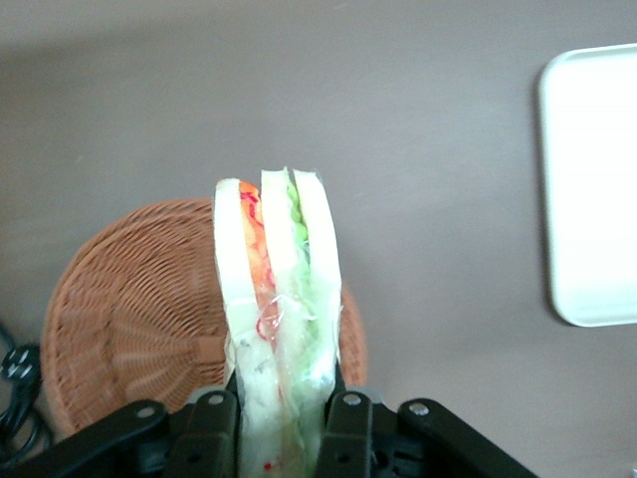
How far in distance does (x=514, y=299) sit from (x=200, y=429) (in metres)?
0.36

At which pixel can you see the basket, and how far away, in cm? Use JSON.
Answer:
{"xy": [128, 309], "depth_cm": 38.3}

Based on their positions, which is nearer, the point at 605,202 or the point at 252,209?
the point at 252,209

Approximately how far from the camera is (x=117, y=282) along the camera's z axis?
375mm

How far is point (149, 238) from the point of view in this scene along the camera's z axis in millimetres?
356

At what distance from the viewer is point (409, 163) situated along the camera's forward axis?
0.38 m

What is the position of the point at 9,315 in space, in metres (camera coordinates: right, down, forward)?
(-0.323, 0.074, 0.398)

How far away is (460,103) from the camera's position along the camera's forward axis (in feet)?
1.23

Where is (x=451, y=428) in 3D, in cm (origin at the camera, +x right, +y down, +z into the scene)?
(3.4, 4.8, 10.1)

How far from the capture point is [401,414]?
10.8 centimetres

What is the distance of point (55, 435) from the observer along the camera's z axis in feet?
1.33

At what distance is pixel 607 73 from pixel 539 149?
0.09 m

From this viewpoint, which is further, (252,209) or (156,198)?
(156,198)

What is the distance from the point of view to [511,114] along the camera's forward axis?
375 millimetres

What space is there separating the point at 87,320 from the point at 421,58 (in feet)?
1.34

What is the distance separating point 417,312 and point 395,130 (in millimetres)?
182

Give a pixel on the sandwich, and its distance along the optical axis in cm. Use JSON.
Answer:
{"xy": [278, 290], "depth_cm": 12.8}

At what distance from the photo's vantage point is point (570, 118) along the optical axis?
1.216 ft
